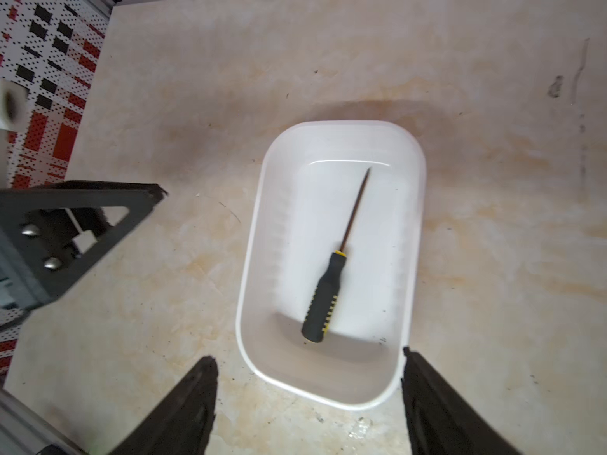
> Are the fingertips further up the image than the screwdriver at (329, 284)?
no
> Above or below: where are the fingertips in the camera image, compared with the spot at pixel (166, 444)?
above
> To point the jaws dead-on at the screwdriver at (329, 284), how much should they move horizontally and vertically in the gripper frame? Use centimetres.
2.2 to the right, 8.5 down
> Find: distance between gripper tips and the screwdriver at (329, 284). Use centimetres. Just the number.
18.8
